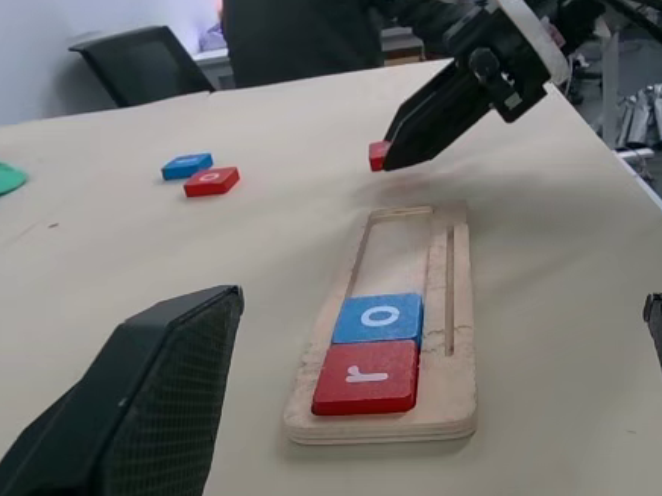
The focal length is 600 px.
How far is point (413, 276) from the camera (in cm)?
25.9
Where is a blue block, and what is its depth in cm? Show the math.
Location: (369, 316)
Edges: (339, 317), (421, 319)
Size in pixels = sqrt((421 - 339)^2 + (319 - 317)^2) = 82 px
Physical size: about 3.1 cm
Distance from the camera = focal length * physical size / size in pixels = 600 * 3.1 / 82 = 22.7 cm
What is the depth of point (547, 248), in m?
0.28
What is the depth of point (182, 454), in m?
0.07
